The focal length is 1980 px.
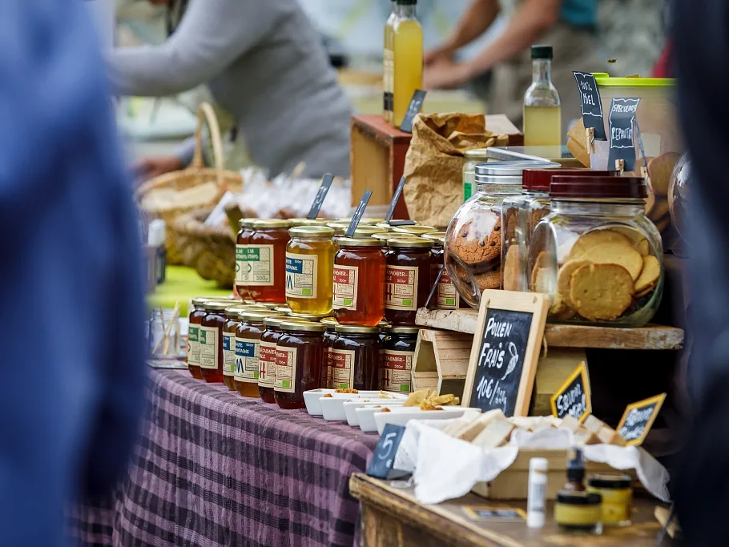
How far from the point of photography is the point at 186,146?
9.36 meters

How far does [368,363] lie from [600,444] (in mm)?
1054

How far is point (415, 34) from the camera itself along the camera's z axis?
5.28 metres

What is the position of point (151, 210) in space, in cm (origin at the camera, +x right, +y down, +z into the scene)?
(-77, -23, 719)

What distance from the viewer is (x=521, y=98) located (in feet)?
38.9

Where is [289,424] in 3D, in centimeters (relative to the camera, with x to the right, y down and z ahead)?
(-15, 29, 384)

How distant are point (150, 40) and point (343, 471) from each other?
821 centimetres

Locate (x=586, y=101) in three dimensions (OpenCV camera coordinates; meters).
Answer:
(0.44, -0.34, 3.96)

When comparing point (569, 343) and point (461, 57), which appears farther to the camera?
point (461, 57)

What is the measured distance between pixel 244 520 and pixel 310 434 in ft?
1.33

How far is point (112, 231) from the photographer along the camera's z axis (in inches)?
65.3

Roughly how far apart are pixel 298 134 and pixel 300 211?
2.34m

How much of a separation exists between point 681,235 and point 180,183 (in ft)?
14.2

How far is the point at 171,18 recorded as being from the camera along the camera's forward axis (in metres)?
9.27

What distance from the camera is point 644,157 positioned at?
3.84m

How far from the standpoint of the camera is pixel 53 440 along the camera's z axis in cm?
158

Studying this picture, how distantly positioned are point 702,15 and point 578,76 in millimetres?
2280

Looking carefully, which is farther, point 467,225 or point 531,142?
point 531,142

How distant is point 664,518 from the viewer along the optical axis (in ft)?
9.53

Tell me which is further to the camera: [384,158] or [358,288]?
[384,158]

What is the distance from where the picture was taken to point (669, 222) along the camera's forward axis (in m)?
3.81

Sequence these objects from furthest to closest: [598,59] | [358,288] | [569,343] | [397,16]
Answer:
[598,59]
[397,16]
[358,288]
[569,343]

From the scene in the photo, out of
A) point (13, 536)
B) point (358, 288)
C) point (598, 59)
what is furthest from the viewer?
point (598, 59)
